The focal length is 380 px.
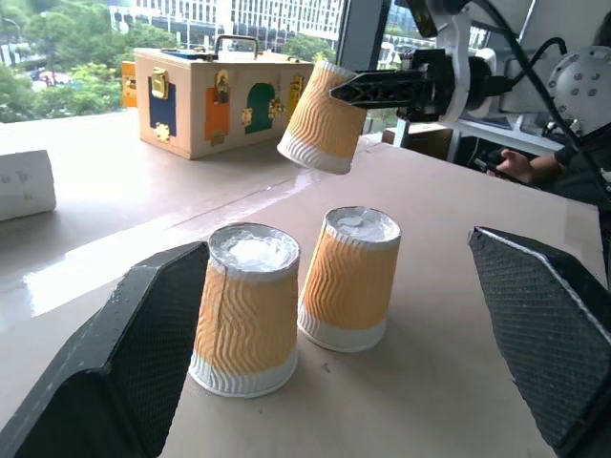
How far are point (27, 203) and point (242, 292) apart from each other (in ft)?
0.884

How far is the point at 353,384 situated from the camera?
24.4 centimetres

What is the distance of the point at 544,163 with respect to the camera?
1.013m

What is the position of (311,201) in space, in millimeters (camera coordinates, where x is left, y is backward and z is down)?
(-9, -475, -35)

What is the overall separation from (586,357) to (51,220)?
40.6cm

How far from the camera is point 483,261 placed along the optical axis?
9.4 centimetres

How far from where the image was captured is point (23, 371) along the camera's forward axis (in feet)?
0.702

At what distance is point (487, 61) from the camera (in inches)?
12.84

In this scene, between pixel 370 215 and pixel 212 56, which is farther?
pixel 212 56

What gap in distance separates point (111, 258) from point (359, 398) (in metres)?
0.230

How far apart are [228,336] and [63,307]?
0.448ft

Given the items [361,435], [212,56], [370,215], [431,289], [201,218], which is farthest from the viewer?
[212,56]

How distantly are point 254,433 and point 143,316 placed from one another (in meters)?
0.168

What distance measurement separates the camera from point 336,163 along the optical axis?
325 millimetres

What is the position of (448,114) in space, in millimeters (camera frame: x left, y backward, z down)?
(-121, -318, -97)

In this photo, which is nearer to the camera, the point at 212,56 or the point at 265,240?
the point at 265,240

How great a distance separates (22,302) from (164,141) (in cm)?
34.2

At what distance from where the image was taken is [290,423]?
0.212 m

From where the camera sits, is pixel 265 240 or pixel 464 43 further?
pixel 464 43

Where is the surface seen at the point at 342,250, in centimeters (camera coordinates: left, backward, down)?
(-2.4, -24.2, 1.3)

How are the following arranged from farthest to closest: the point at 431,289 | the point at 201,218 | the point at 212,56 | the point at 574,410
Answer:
the point at 212,56
the point at 201,218
the point at 431,289
the point at 574,410

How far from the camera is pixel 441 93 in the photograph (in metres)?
0.308

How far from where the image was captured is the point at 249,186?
1.589 ft
